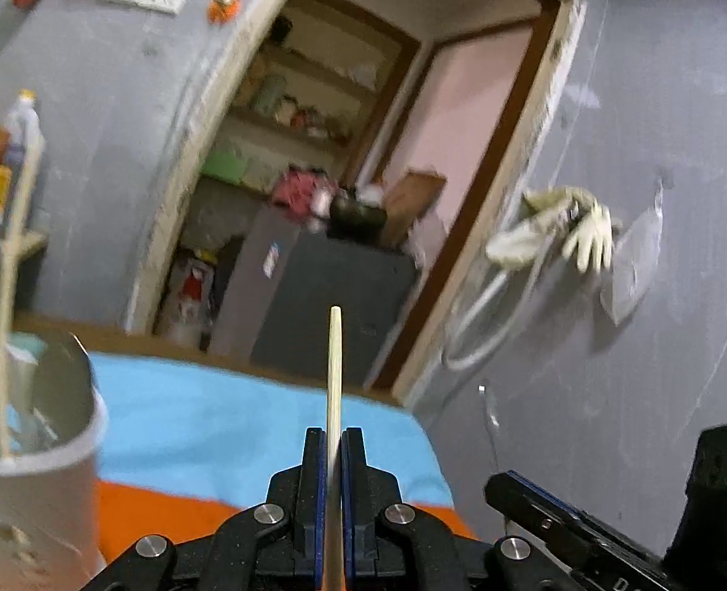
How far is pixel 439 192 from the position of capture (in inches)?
56.52

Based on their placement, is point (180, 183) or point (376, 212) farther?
point (376, 212)

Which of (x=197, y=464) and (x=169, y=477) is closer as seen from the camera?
(x=169, y=477)

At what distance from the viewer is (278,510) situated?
0.08m

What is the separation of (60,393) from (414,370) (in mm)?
963

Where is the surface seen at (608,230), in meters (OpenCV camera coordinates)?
(0.532, -0.156, 0.688)

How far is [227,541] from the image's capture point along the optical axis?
0.06 m

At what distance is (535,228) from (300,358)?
2.797 feet

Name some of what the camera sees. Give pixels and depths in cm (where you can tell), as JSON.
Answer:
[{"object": "blue cloth", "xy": [229, 414], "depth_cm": 30.6}, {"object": "orange cloth", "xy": [180, 531], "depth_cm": 18.4}, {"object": "wooden chopstick", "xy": [11, 298]}, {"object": "grey cabinet", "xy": [327, 292], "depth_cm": 121.3}]

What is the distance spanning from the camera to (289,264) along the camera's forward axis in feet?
3.67

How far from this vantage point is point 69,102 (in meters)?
0.46

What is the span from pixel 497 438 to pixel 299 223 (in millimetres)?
845

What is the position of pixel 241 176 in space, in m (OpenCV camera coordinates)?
(-0.582, -0.598, 1.716)

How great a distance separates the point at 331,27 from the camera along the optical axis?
1.77 meters

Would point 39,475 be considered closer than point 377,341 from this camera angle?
Yes

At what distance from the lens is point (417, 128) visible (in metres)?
1.73

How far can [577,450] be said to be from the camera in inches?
26.43

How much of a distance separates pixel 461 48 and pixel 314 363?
1676mm
